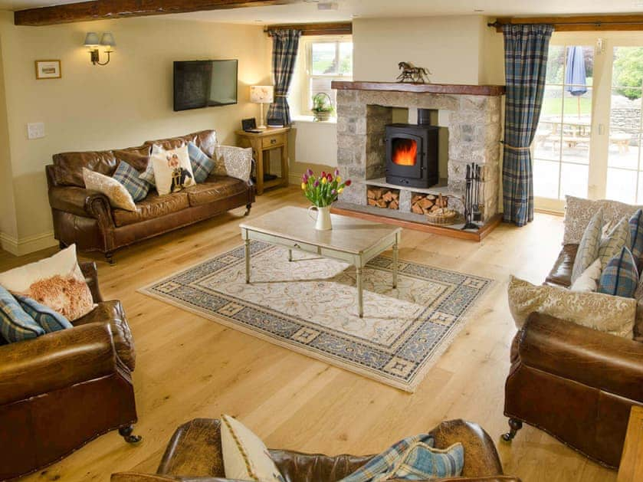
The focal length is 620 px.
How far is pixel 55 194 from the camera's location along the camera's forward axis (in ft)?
18.4

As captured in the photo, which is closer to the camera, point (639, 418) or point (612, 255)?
point (639, 418)

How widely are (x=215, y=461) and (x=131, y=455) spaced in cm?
119

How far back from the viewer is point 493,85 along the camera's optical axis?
5.98 meters

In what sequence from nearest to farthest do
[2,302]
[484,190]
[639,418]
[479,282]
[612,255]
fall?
[639,418], [2,302], [612,255], [479,282], [484,190]

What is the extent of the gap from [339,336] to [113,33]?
158 inches

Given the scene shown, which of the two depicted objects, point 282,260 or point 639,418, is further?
point 282,260

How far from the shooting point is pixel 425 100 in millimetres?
6246

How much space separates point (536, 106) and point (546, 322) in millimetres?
3835

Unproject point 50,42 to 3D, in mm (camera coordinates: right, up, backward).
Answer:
(-2443, 1793, -5593)

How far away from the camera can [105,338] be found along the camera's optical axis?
2795 millimetres

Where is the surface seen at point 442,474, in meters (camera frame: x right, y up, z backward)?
(0.33, -0.64, -1.68)

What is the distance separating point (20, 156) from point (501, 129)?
15.2 ft

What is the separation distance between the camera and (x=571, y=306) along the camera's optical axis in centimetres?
277

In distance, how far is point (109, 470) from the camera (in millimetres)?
2859

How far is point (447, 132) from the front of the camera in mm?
6633

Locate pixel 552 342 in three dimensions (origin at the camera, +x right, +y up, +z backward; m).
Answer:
(1.00, -0.44, -2.69)

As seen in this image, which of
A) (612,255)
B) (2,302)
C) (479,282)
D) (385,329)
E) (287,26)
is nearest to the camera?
(2,302)

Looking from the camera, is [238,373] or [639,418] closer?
[639,418]

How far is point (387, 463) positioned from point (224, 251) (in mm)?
4129

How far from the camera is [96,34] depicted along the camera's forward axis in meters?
5.86

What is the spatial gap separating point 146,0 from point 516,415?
314 cm

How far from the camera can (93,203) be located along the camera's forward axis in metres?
5.27
